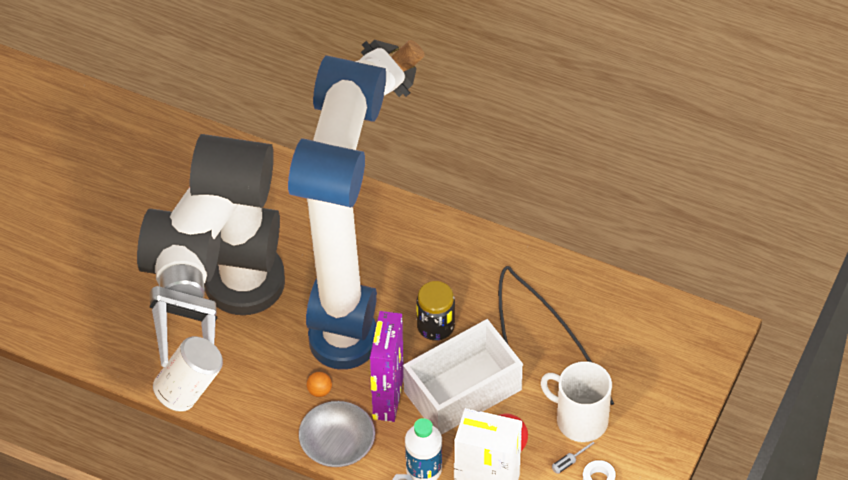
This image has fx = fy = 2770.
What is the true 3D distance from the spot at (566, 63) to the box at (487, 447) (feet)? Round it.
6 feet.
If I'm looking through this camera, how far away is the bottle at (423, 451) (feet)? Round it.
15 feet.
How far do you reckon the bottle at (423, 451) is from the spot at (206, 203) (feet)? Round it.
2 feet.
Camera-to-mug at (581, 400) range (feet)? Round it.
15 feet.
